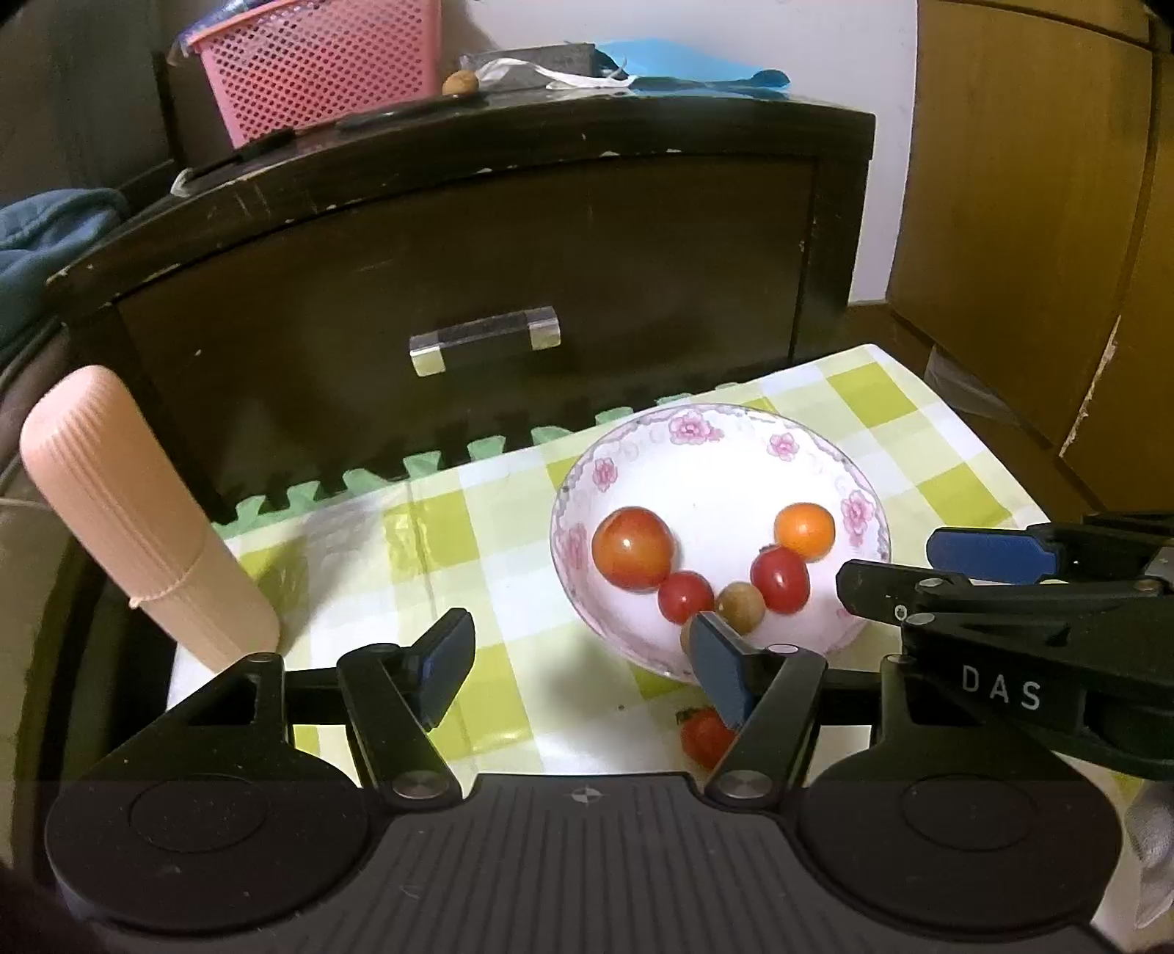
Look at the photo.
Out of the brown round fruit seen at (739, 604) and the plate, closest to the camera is the brown round fruit.
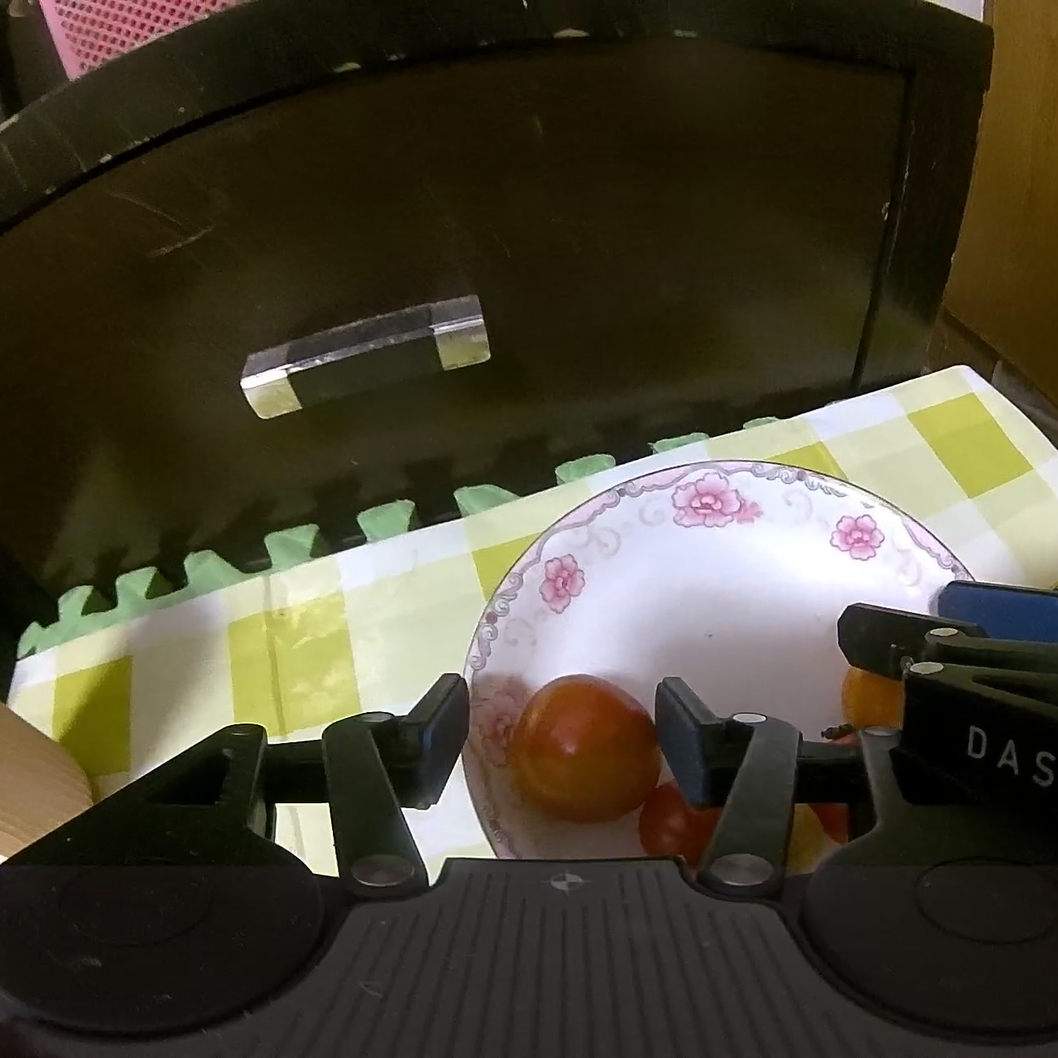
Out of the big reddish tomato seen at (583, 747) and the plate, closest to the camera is the big reddish tomato.
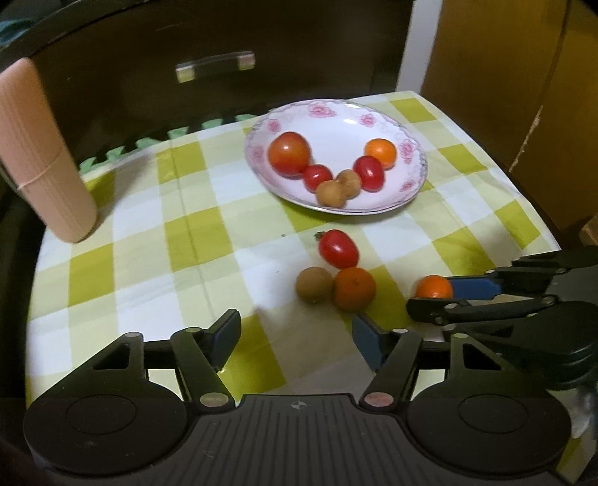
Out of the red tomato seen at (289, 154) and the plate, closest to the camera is the red tomato.
